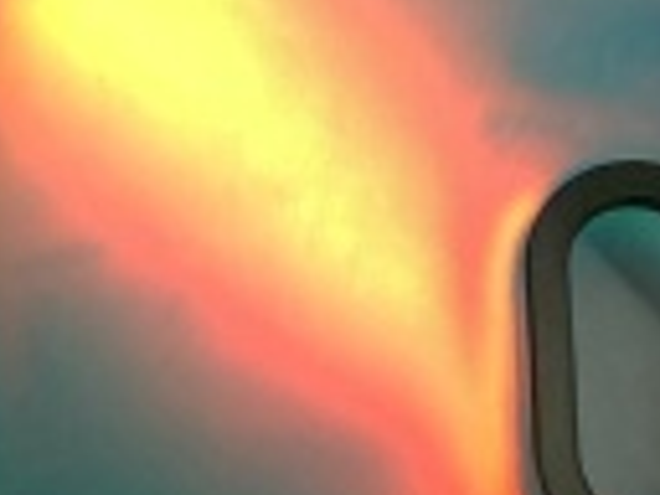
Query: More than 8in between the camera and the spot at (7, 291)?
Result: no
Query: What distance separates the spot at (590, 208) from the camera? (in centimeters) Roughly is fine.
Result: ~12cm
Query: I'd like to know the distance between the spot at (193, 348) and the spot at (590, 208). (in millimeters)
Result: ~44mm
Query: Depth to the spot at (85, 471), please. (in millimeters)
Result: ~109mm
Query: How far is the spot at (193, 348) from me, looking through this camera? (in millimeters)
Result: ~114mm
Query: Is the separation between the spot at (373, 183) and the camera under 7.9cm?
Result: no
